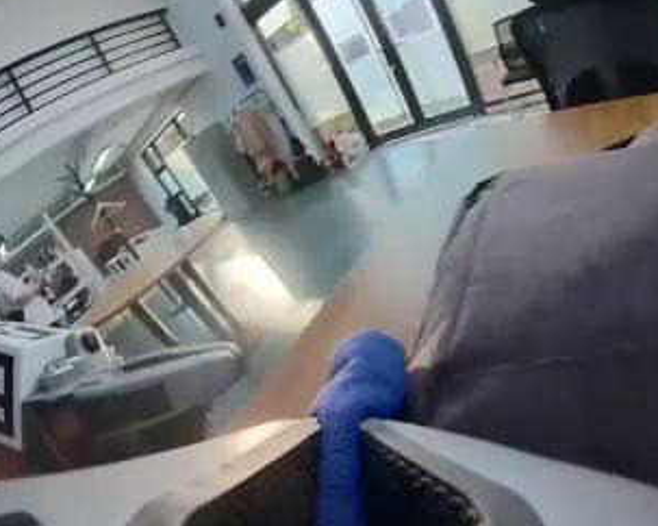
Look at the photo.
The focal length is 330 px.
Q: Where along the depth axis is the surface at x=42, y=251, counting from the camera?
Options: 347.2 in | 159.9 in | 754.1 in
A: 159.9 in
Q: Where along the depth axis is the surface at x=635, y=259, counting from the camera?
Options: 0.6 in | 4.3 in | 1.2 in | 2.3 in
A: 4.3 in
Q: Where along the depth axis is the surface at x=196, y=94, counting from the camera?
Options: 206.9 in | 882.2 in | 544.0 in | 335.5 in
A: 206.9 in
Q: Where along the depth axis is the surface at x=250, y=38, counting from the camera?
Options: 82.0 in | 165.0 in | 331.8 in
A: 165.0 in
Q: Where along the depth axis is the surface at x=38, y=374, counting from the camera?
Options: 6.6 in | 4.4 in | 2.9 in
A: 6.6 in
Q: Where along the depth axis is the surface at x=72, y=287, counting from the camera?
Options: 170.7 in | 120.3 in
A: 170.7 in
